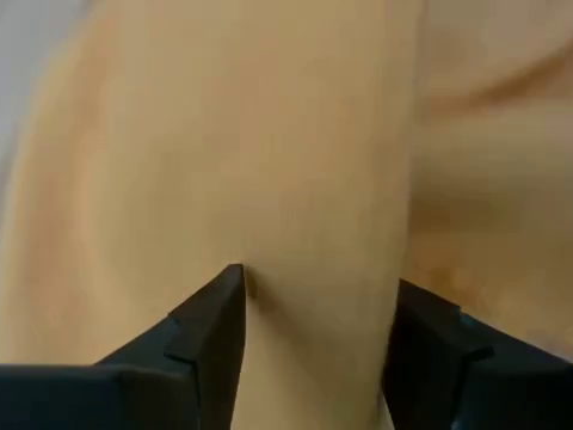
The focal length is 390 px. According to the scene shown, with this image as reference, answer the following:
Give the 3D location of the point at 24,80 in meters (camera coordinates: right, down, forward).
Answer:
(-0.159, -0.082, 0.224)

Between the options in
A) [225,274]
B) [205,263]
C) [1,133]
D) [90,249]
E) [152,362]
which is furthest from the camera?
[1,133]

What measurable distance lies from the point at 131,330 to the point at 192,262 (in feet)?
0.149

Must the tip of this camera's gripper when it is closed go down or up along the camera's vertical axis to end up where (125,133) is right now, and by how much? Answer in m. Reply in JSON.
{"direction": "up", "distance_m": 0.060}

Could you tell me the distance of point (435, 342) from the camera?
0.066m

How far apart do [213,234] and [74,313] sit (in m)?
0.089

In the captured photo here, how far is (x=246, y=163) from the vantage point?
0.149m

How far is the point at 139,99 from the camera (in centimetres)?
18.5

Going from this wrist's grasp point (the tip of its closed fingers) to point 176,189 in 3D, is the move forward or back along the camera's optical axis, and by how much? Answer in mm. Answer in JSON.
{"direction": "forward", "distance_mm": 56}

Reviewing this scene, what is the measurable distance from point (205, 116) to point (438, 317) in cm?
12.7

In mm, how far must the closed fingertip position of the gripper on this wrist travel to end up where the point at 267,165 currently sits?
52

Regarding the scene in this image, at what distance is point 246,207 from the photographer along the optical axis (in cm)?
14.3

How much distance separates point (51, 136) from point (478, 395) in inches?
8.76

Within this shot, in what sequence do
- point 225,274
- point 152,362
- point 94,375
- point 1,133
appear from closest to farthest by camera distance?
1. point 94,375
2. point 152,362
3. point 225,274
4. point 1,133

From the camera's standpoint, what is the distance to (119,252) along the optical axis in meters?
0.175

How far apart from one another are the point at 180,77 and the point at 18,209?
0.369ft

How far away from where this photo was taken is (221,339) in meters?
0.075

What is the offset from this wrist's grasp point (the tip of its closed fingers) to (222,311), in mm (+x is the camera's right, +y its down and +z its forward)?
(-16, -1, -34)

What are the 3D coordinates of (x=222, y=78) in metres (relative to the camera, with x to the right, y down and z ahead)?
(-0.028, -0.059, 0.165)

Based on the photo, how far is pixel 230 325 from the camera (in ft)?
0.272

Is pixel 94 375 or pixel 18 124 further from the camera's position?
pixel 18 124

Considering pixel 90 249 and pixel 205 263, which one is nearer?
pixel 205 263

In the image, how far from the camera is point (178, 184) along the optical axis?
0.542ft

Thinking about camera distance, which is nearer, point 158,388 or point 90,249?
point 158,388

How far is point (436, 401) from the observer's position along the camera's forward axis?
2.61 inches

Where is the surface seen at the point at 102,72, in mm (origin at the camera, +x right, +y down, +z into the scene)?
(-99, -77, 201)

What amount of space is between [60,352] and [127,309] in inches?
1.67
